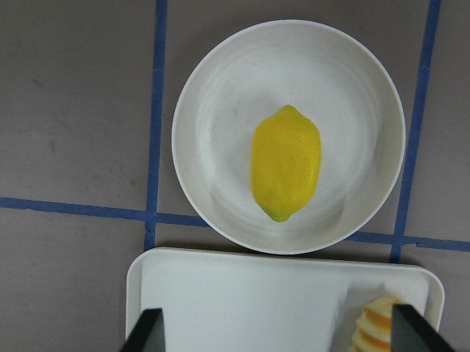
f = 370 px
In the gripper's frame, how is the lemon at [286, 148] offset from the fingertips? right: 0.6 in, up: 2.7 in, forward: 5.1 in
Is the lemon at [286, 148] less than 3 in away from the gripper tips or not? no
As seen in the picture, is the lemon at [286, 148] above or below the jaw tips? above
